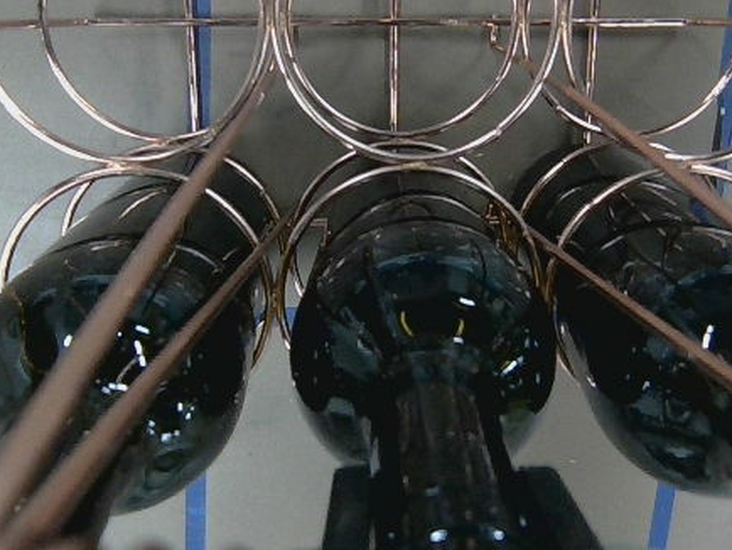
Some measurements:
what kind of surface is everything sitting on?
It's a plain grey surface with strips of tape on it.
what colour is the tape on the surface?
blue
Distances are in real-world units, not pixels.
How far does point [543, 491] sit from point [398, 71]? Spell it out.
two hundred thirty-two millimetres
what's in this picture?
Dark glass bottles lie in a coppery wire rack with round loops, with a black gripper at the neck of the middle one.
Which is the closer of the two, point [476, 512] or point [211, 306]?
point [476, 512]
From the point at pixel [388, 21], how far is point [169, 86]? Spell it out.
one hundred millimetres
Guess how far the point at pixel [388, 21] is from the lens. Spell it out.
three hundred twenty-nine millimetres
